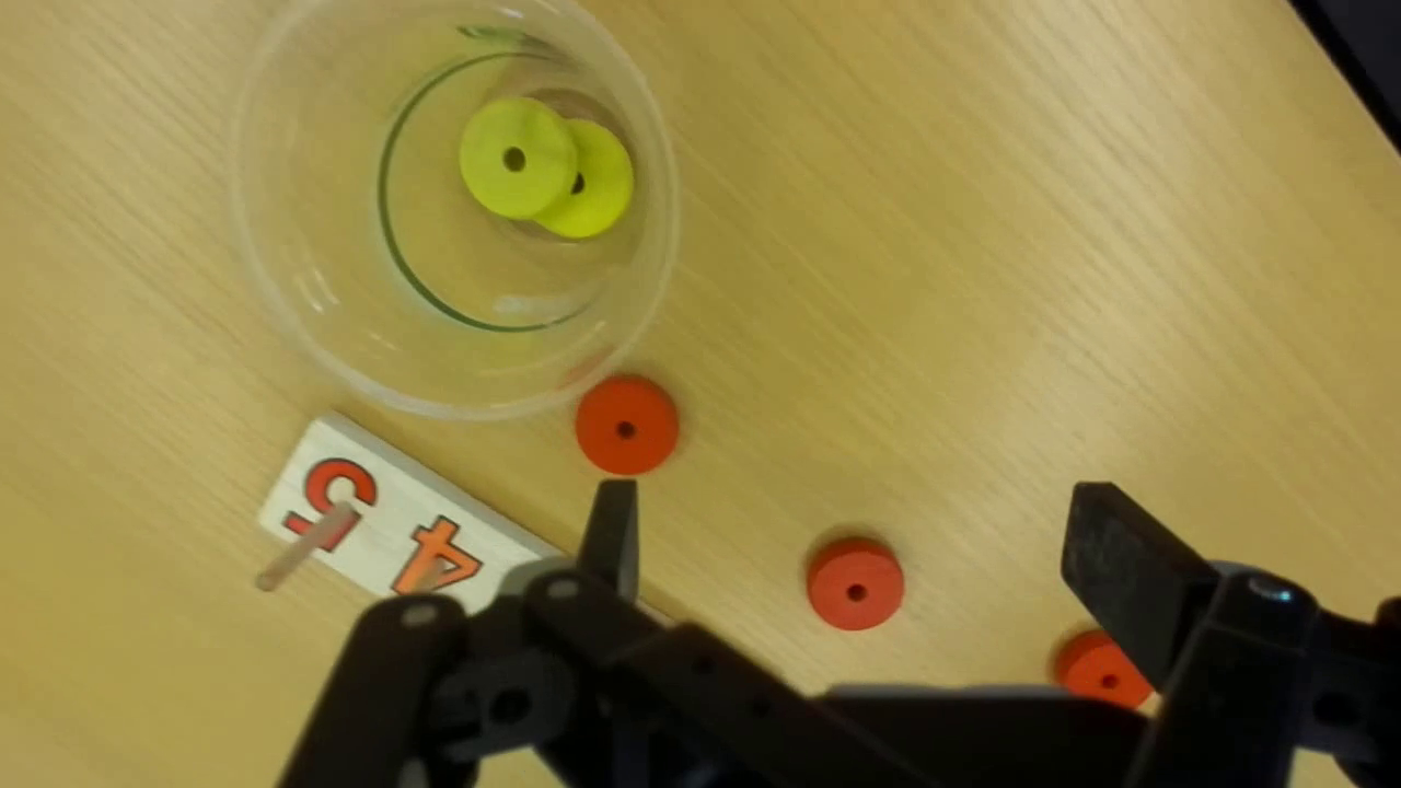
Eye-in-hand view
I'm wondering whether the yellow disc at column 518, row 157 is less wide than 5 cm. -> yes
What's the camera's distance to the yellow disc at column 518, row 157? Use a full sentence. -> The yellow disc at column 518, row 157 sits 25.3 cm from the camera.
If I'm looking through this camera, how far away is the orange disc at column 625, row 423? Use a full sentence. -> Along the camera's viewing axis, the orange disc at column 625, row 423 is 29.4 cm out.
